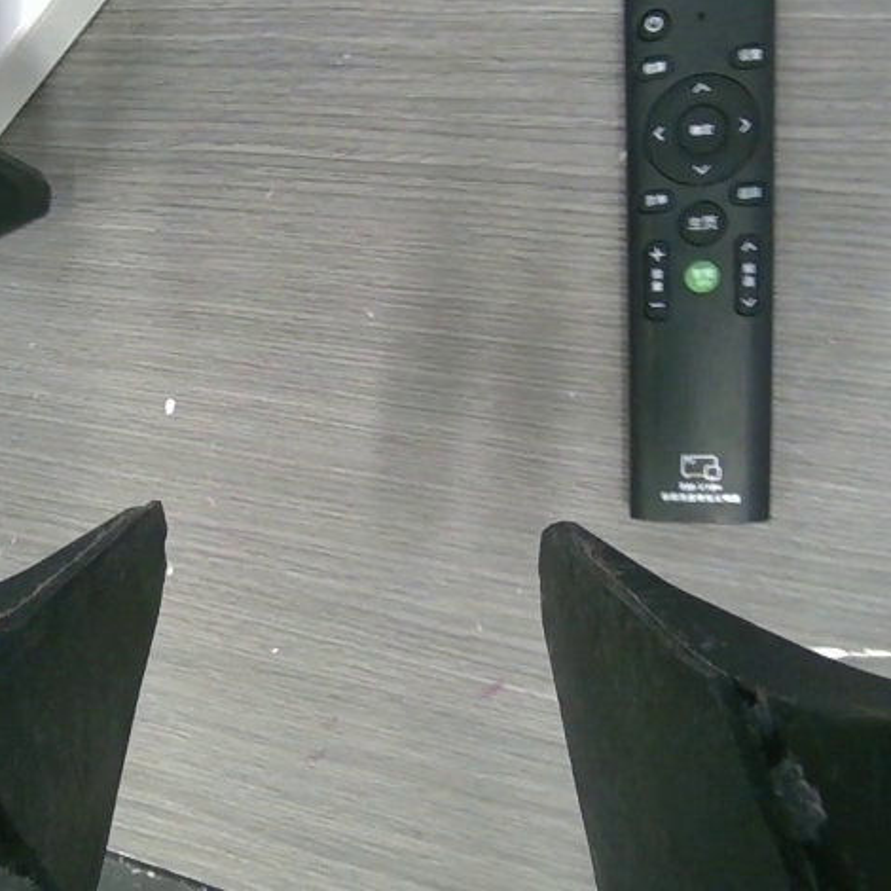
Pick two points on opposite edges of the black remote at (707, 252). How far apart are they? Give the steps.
Physical span ≈ 3.8 cm
Opposite edges: (630, 252), (772, 252)
Apparent span = 772 - 630 = 142 px
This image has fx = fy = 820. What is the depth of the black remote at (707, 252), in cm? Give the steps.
Depth = focal length * physical span / apparent span = 820 * 3.8 / 142 = 21.9 cm
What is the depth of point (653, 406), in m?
0.24
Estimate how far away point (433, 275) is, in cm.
26.5
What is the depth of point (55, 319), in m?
0.31
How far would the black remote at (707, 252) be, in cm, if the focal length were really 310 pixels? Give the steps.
Depth = focal length * physical span / apparent span = 310 * 3.8 / 142 = 8.3 cm
